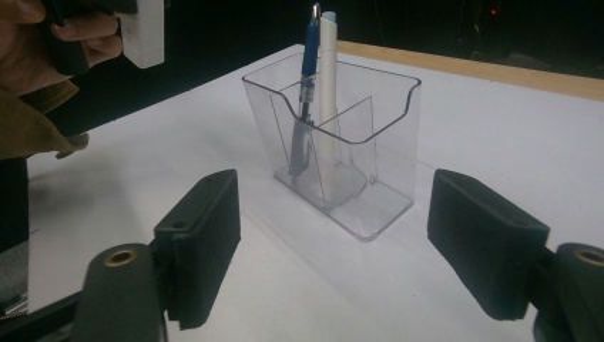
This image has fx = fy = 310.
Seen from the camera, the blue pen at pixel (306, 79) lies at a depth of 247 mm.
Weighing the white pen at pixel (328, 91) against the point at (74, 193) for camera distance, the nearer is the white pen at pixel (328, 91).
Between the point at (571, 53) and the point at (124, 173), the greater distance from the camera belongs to the point at (571, 53).
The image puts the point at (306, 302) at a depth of 195 mm.
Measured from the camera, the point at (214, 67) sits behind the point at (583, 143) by 507 mm.
